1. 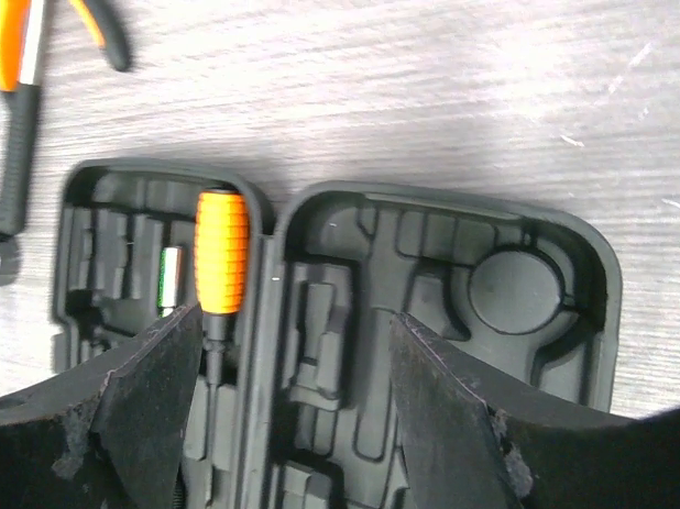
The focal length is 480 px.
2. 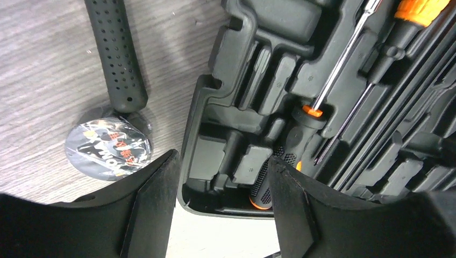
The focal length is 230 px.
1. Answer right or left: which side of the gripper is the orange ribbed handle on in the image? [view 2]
Right.
